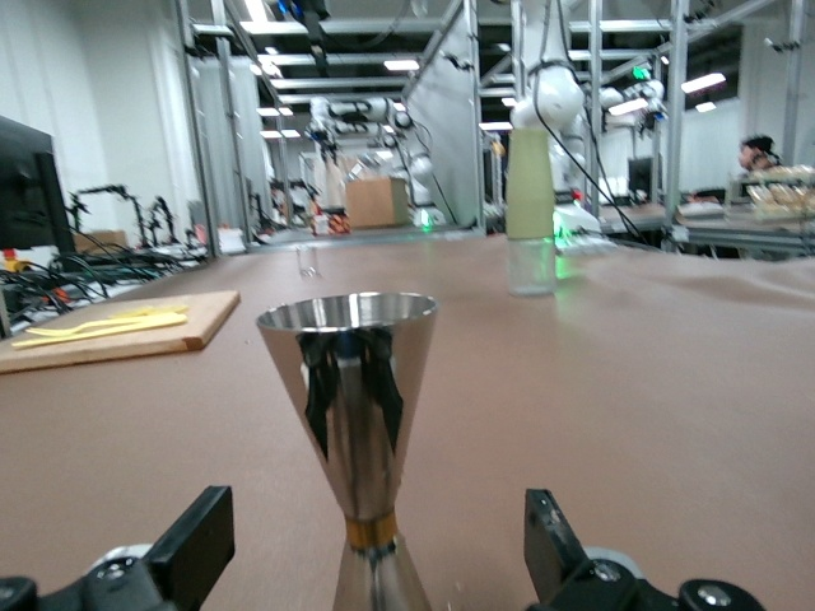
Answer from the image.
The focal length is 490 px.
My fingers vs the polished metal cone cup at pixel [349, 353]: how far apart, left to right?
0.4 cm to the left.
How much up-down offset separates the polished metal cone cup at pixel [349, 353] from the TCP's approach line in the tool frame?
5.6 cm up.
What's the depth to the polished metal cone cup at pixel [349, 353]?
11.6 cm.
